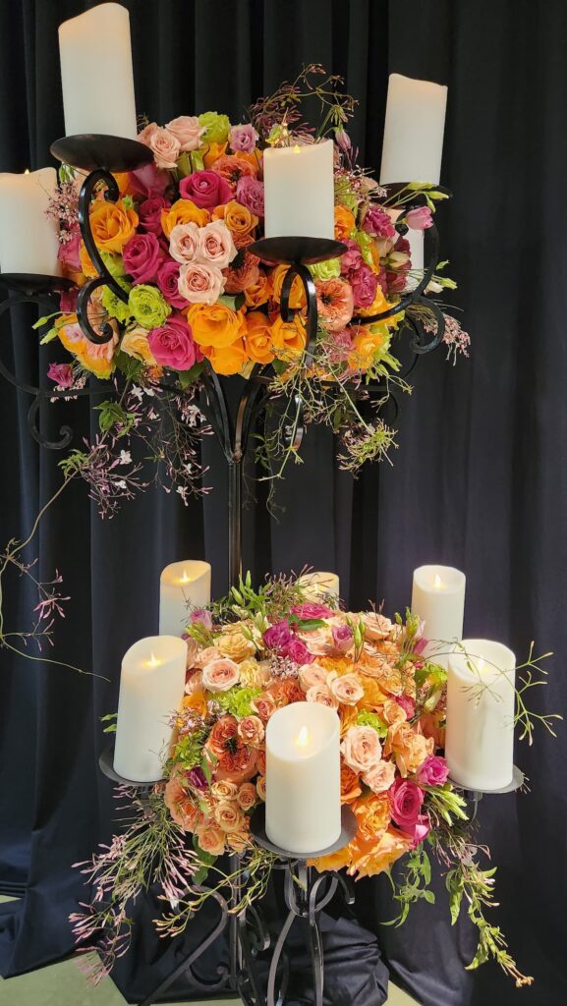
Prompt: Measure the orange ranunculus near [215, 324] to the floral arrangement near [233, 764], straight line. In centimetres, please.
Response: About 49.3 cm, straight-line.

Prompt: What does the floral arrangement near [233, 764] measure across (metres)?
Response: About 0.522 m across.

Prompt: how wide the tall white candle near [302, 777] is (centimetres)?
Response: 7.5 cm

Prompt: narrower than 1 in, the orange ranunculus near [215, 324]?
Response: No.

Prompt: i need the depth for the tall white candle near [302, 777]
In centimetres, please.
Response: Somewhere near 97.2 cm.

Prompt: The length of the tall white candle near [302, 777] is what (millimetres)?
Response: My estimate is 157 mm.

